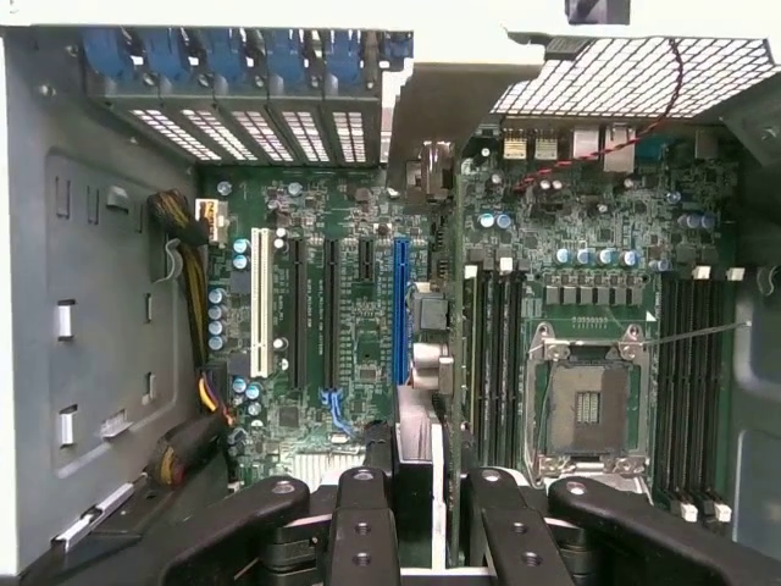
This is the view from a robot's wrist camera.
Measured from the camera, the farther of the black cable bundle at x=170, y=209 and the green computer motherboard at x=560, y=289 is the green computer motherboard.
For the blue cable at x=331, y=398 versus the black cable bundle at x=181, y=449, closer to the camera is the black cable bundle.
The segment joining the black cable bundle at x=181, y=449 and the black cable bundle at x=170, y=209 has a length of 0.111 m.
